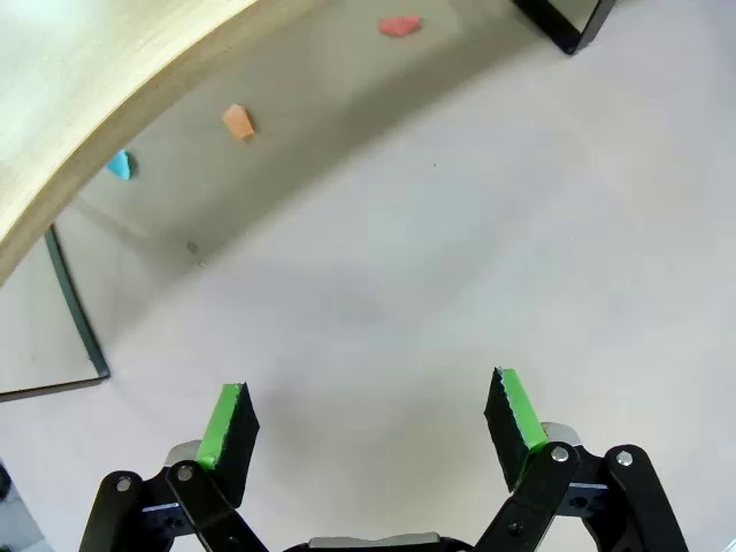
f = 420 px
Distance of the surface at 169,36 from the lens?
Around 85 mm.
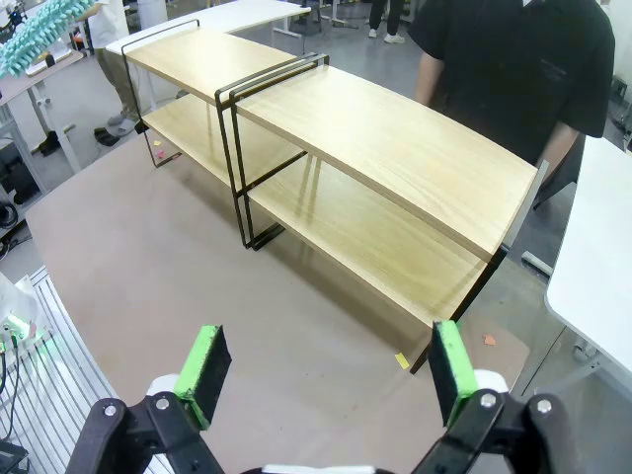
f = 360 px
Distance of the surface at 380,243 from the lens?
Around 562 mm.
